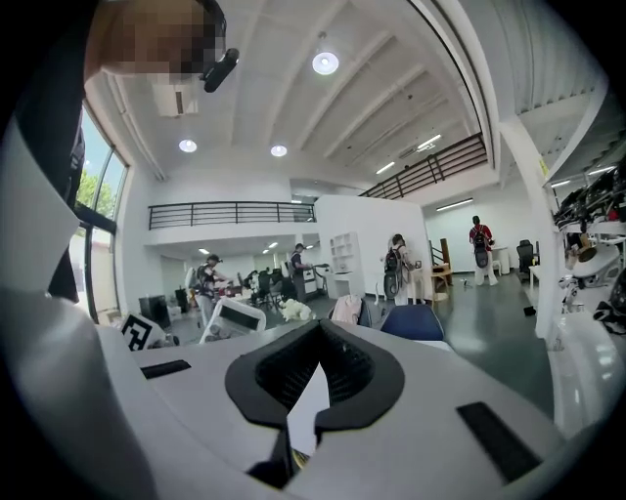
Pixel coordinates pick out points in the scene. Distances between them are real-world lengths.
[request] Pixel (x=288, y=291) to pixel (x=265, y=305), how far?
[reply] 0.87 m
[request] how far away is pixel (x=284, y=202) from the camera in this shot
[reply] 5.20 m
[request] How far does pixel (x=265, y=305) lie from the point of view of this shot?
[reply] 4.12 m
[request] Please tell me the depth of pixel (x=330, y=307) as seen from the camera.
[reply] 3.52 m
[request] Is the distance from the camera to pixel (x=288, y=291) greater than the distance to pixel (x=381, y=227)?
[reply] yes
